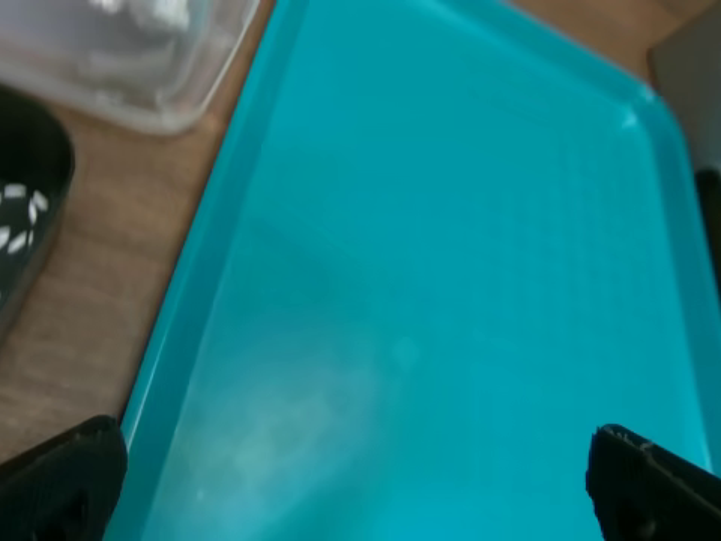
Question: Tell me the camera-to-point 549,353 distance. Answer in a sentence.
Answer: The camera sees point 549,353 at a depth of 24.1 cm.

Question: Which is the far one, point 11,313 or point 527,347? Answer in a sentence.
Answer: Of the two, point 11,313 and point 527,347, the farther is point 527,347.

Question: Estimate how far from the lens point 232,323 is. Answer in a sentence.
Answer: In camera coordinates, point 232,323 has a depth of 18.3 cm.

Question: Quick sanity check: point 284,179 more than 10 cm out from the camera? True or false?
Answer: True.

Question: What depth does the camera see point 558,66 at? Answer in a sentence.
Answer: Measured from the camera, point 558,66 is 35.5 cm away.

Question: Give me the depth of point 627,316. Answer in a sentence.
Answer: Point 627,316 lies at roughly 27.7 cm from the camera.

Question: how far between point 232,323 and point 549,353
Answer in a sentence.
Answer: Point 232,323 and point 549,353 are 15.5 cm apart.

